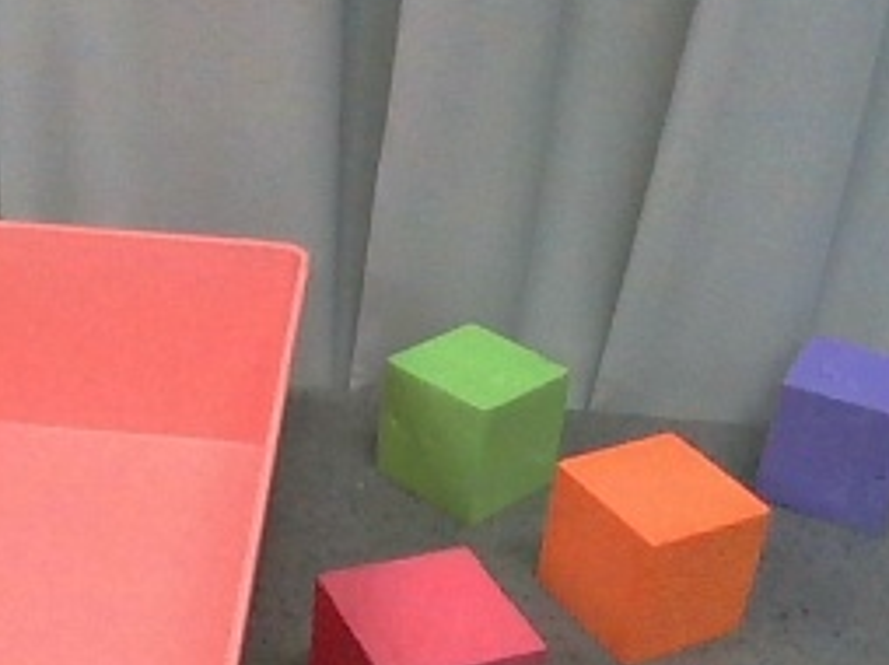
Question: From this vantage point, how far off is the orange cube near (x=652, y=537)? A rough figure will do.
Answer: ~53 cm

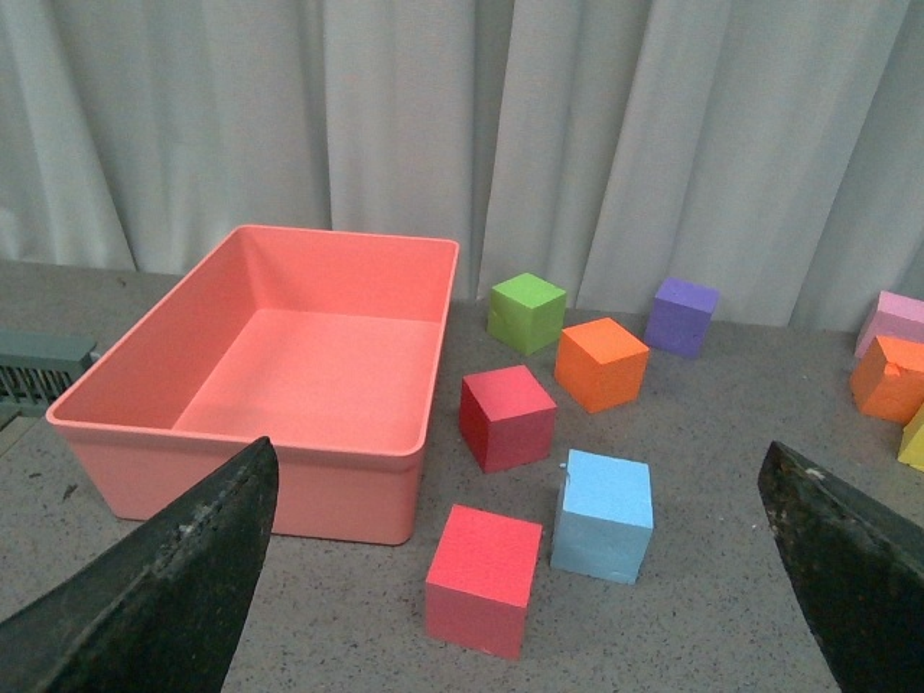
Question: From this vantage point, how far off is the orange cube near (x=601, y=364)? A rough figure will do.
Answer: ~53 cm

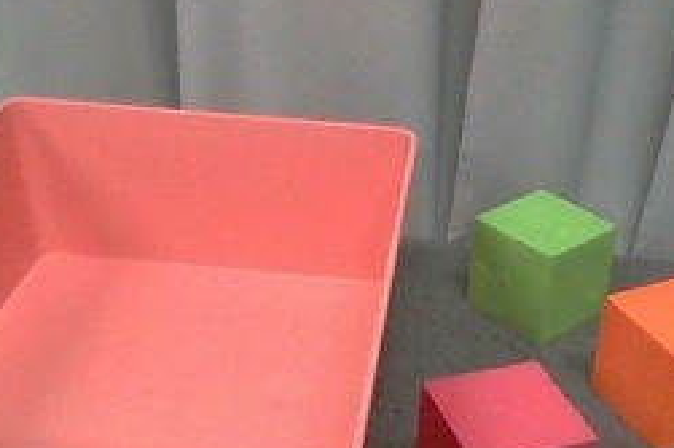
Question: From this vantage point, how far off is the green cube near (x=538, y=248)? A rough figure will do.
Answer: ~62 cm

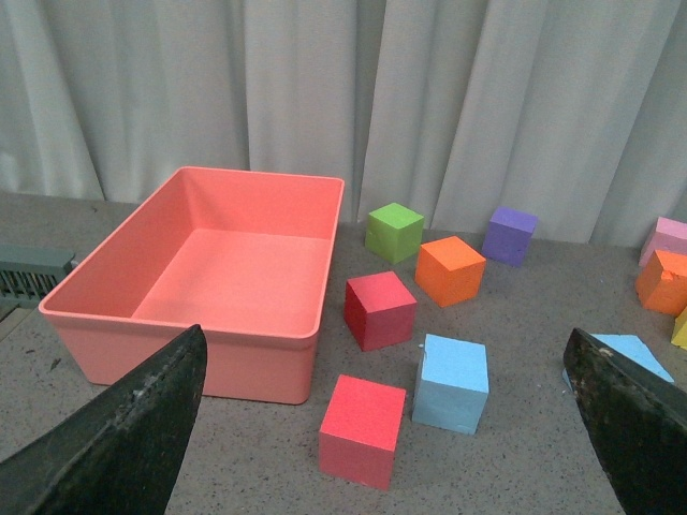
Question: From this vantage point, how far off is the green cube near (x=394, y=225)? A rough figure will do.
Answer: ~62 cm

